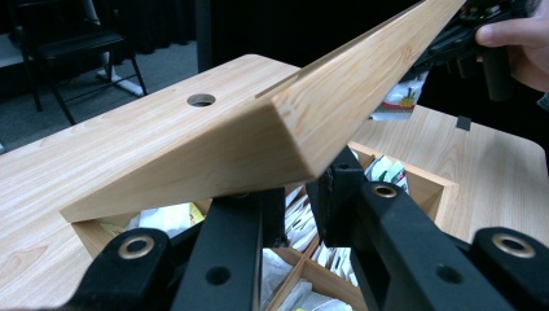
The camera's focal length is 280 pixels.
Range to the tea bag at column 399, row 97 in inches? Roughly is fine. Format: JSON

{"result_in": 13}

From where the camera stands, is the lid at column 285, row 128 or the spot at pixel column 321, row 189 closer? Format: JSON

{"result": "lid at column 285, row 128"}

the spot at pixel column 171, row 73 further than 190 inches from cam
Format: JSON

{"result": false}

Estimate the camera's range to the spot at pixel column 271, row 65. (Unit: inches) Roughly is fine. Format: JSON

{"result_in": 25}

